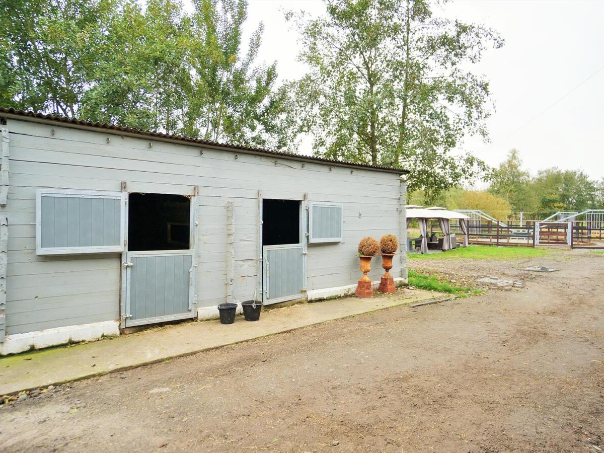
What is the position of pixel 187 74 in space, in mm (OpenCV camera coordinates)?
(-4683, -6258, 14278)

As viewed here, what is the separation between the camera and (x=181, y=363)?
399 centimetres

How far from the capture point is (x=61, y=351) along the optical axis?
4.19 m

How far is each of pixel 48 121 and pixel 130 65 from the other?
8.00 meters

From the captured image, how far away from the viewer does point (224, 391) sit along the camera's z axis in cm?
328

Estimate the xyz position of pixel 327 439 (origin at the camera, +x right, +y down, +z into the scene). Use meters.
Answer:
(0.19, 1.55, 2.50)

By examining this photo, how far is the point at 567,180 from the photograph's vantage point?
4092cm

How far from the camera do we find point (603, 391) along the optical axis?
3193 mm

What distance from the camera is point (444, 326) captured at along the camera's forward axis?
549cm

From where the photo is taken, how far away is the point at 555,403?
297cm

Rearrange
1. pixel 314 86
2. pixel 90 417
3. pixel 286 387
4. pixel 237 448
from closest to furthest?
pixel 237 448, pixel 90 417, pixel 286 387, pixel 314 86

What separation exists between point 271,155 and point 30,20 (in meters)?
10.6

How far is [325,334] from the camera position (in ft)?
16.7

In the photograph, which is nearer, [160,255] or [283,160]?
[160,255]

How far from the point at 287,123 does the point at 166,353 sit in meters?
12.4

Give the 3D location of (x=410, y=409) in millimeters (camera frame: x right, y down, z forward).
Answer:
(929, 1555, 2898)

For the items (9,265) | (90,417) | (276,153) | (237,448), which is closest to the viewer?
(237,448)

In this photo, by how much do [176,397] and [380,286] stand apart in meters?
5.73

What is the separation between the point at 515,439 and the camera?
2452 mm

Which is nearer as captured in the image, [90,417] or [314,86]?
[90,417]

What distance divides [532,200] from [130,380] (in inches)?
1817

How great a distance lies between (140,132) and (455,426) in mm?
4981

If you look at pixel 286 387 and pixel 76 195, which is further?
pixel 76 195
